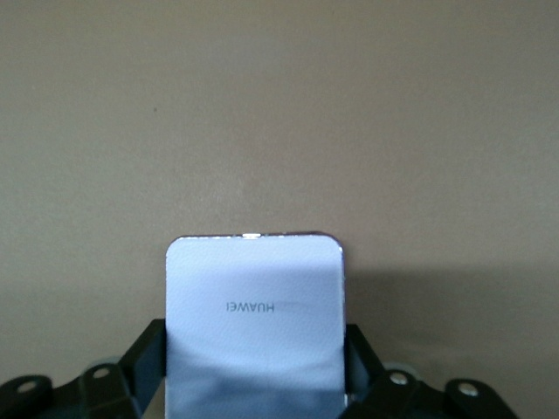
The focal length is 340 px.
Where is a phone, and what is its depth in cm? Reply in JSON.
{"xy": [255, 322], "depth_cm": 13.5}
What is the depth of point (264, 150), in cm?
15.9
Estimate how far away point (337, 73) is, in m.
0.161
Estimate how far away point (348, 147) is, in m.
0.156
